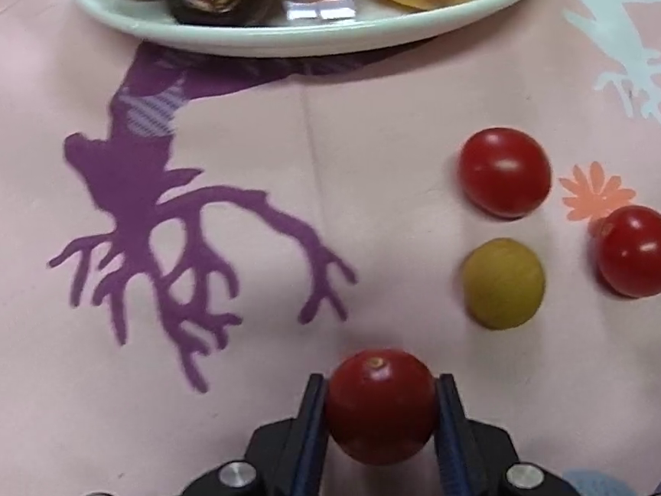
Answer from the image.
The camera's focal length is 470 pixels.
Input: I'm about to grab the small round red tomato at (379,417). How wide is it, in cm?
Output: The small round red tomato at (379,417): about 2.7 cm.
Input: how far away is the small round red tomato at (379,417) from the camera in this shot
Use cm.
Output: The small round red tomato at (379,417) sits about 10.3 cm away.
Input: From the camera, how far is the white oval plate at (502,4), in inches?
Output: It's 6.1 in away.
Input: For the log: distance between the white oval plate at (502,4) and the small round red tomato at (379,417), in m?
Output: It's about 0.151 m.
